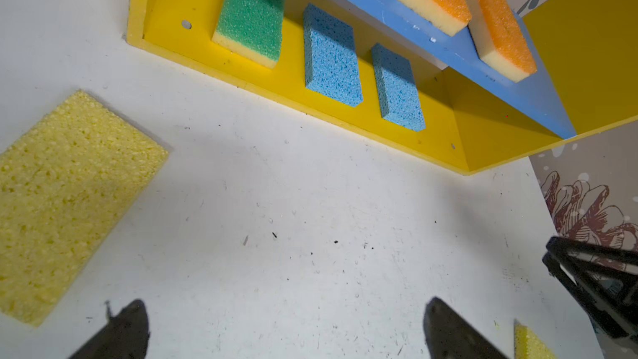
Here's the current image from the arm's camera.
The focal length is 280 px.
Prompt: Is the orange sponge seen at (502,49) or the yellow sponge seen at (6,242) located farther from the gripper's fingertips?
Response: The orange sponge

Prompt: Left or right: which lateral move takes the gripper away from the green sponge seen at (251,16)?
Response: Right

Prompt: If the green sponge seen at (251,16) is your reference, is the yellow sponge seen at (6,242) up or down in this image?
Response: Down

Prompt: which direction in depth does the green sponge seen at (251,16) travel to get to the yellow sponge seen at (6,242): farther from the camera or closer to it?
Response: Closer

